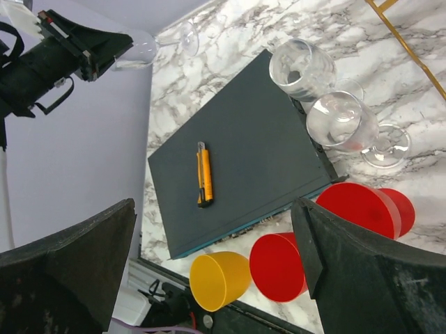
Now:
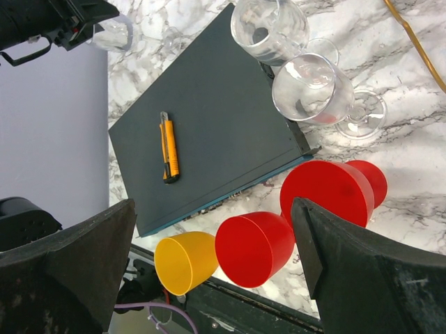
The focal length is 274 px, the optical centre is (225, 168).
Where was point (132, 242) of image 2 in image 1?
[162, 264]
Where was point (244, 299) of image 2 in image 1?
[271, 326]
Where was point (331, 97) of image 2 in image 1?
[357, 128]
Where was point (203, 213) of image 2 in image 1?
[234, 237]
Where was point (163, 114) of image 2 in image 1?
[200, 144]
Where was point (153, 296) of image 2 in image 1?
[180, 320]
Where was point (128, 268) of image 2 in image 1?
[157, 291]
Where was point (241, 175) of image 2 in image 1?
[272, 200]
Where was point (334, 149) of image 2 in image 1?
[361, 178]
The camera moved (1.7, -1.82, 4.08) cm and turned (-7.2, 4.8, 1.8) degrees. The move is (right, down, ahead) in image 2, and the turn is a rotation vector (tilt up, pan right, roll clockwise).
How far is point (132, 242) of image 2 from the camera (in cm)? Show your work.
In image 1: (162, 264)
Lens distortion: small
With the camera's turn undone = (162, 264) rotated by (7.2, -4.8, -1.8) degrees = (143, 231)
Disparity in x = 143 − 132 = 11 px
Pixels from centre = 143 − 225 = -82 px
Depth = (focal length × move right − pixels from centre × move ahead) ÷ disparity = (274 × 1.7 − (-82) × 4.08) ÷ 11 = (465.8 − (-334.56)) ÷ 11 = 800.36 ÷ 11 = 72.8 cm
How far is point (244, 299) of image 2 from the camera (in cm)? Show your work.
In image 1: (271, 326)
Lens distortion: small
With the camera's turn undone = (271, 326) rotated by (7.2, -4.8, -1.8) degrees = (250, 281)
Disparity in y = 281 − 299 = -18 px
Pixels from centre = 281 − 168 = 113 px
Depth = (focal length × move down − pixels from centre × move ahead) ÷ disparity = (274 × (-1.82) − 113 × 4.08) ÷ (-18) = (-498.68 − 461.04) ÷ (-18) = -959.72 ÷ (-18) = 53.3 cm
